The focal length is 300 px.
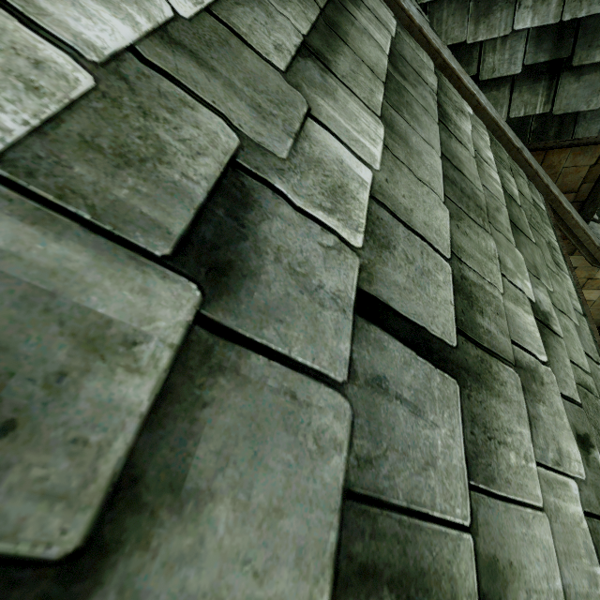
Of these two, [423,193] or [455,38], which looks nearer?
[423,193]

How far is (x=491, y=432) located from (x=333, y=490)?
1205 mm

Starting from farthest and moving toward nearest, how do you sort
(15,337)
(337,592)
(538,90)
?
(538,90) → (337,592) → (15,337)

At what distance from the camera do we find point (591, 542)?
1.89 metres

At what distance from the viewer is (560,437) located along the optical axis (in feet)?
7.24

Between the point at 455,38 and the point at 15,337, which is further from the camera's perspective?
the point at 455,38

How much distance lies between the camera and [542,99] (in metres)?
5.45

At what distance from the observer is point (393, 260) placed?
1.77 m

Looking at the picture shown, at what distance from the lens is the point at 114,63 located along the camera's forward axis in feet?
3.77

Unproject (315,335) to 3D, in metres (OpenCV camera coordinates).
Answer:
(0.06, 0.14, 1.21)

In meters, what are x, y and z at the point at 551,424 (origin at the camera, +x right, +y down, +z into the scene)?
(1.84, 0.91, 2.20)

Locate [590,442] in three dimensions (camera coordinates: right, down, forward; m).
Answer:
(2.41, 1.18, 2.49)

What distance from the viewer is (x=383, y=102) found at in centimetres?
263

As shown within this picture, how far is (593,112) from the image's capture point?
5.34 meters

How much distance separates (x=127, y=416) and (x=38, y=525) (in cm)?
24

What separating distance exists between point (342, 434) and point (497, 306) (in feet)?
6.49

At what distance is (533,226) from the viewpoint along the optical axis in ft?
13.9

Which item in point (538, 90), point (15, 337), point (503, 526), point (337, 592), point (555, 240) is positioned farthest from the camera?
point (538, 90)

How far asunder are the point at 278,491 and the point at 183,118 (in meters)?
1.43

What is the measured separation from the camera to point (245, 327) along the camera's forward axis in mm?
1052

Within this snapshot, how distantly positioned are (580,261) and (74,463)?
30.3 ft

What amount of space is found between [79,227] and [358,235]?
1.26 meters

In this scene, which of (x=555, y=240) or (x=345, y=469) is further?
(x=555, y=240)
